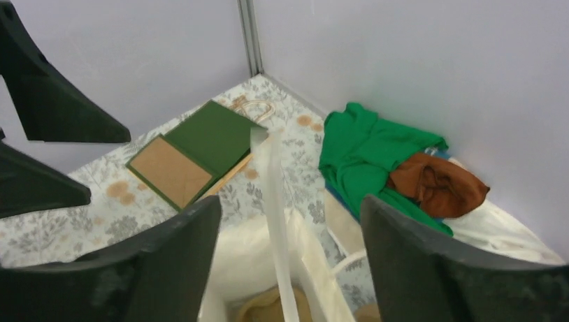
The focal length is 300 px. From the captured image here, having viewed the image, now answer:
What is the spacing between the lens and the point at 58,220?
61.3 centimetres

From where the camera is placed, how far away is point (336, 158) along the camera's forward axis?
22.15 inches

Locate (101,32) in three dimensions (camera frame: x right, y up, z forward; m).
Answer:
(-0.365, 0.257, 0.607)

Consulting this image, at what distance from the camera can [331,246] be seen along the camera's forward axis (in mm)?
544

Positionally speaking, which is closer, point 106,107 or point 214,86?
point 106,107

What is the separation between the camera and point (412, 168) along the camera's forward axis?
47.6 cm

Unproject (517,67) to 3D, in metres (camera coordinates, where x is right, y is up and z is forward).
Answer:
(0.305, 0.122, 0.385)

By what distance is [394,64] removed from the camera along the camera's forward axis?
532 millimetres

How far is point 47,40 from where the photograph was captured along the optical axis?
56.2cm

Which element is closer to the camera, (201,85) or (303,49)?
(303,49)

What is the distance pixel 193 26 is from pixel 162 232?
0.738 m

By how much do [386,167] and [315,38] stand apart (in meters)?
0.331

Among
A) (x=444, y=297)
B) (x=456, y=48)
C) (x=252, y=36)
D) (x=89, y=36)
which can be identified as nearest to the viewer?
(x=444, y=297)

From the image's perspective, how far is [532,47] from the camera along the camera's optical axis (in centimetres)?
36.1

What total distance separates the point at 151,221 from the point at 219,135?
0.241m

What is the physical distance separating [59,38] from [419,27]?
63.8 cm

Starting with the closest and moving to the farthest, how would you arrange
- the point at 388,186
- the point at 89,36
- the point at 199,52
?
the point at 388,186
the point at 89,36
the point at 199,52

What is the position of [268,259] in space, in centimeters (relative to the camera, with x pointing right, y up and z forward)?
(-1.8, -11.2, 34.2)

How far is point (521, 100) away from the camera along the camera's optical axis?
0.403 m

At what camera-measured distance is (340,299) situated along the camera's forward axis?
0.825 feet

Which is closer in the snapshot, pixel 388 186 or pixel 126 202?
pixel 388 186

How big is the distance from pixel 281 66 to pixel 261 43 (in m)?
0.090

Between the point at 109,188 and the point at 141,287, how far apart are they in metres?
0.677
